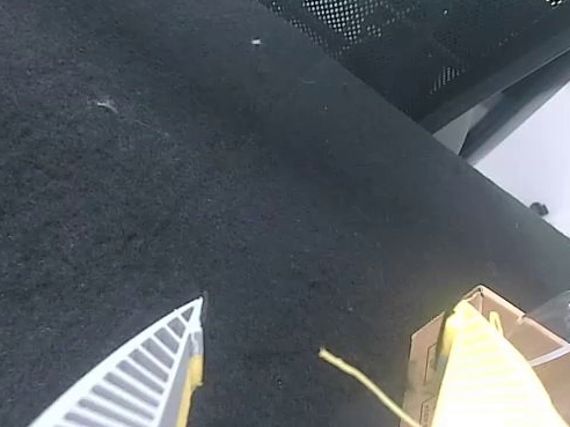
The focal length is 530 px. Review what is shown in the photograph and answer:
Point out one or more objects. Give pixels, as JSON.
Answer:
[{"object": "black mesh panel", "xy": [409, 2]}]

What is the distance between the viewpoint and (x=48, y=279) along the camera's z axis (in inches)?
7.91

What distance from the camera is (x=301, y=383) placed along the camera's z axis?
23.0 centimetres

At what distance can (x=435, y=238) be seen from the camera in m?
0.344

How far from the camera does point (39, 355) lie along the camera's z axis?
0.183 m

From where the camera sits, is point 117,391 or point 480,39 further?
point 480,39

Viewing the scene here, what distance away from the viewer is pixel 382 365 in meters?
0.259

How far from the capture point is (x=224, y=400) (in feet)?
0.679

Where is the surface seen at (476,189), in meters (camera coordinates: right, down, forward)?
(0.147, -0.019, 0.411)

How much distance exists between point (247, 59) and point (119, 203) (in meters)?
0.166

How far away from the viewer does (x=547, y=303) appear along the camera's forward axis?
22.7cm

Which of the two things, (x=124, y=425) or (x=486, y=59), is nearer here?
(x=124, y=425)

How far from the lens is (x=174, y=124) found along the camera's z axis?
0.945ft

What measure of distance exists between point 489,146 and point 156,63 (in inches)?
65.78

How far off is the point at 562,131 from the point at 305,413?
1703mm

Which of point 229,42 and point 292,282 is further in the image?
point 229,42

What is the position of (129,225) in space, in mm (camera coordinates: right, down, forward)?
(-70, 5, 234)

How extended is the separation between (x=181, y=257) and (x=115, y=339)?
0.051m
